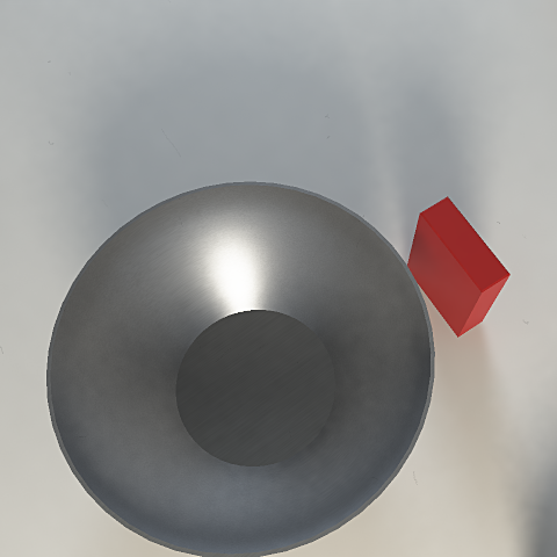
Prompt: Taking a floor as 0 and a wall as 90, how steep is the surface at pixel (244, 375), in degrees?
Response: approx. 0°

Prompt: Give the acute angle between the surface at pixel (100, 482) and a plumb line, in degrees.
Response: approx. 21°

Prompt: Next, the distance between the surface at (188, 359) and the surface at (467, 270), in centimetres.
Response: approx. 14.7 cm

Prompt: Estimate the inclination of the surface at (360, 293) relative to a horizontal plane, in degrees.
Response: approx. 54°

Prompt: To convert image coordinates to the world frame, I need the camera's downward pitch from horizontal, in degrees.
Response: approx. 68°

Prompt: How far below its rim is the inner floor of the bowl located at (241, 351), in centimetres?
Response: approx. 6.0 cm

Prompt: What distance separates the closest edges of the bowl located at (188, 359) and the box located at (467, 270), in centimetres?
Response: approx. 2.0 cm

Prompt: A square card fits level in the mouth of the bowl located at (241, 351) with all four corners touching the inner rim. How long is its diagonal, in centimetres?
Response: approx. 16.0 cm

